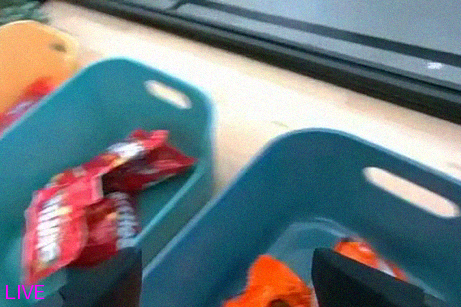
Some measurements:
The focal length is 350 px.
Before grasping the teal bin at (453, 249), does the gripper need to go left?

no

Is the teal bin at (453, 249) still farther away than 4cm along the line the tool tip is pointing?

yes

